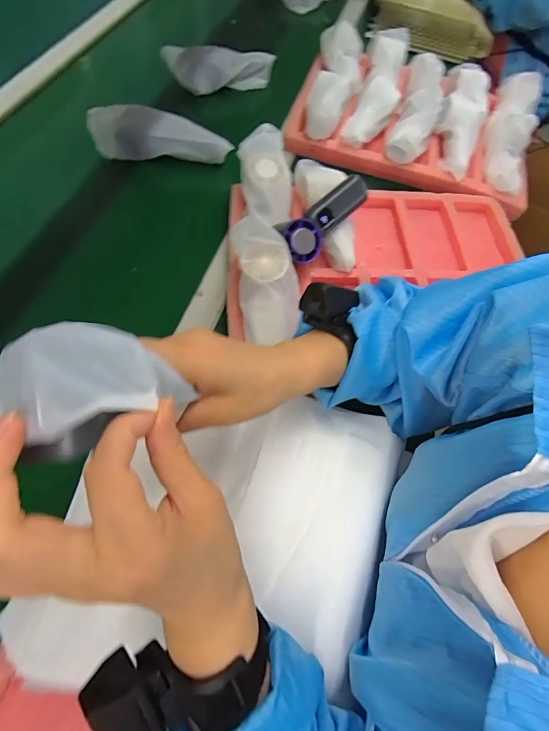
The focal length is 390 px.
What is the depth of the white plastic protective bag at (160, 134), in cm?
61.0
